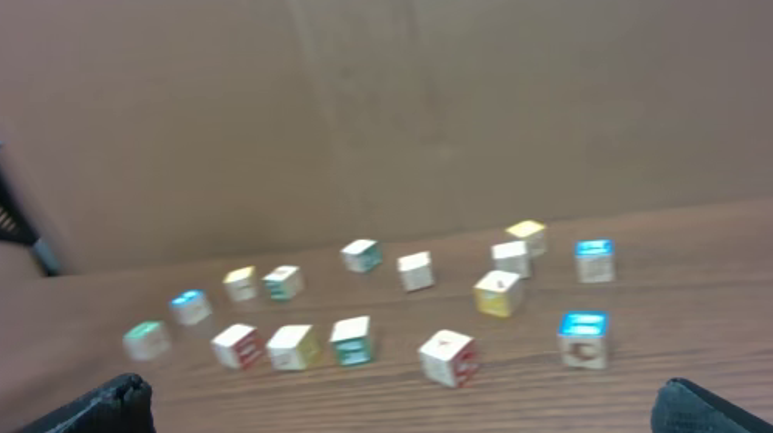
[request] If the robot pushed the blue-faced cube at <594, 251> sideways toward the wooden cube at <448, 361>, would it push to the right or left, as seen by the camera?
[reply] left
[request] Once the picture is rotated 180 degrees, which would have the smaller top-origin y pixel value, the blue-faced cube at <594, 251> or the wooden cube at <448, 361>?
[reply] the wooden cube
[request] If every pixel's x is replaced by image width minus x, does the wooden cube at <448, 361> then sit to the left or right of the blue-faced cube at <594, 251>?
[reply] right
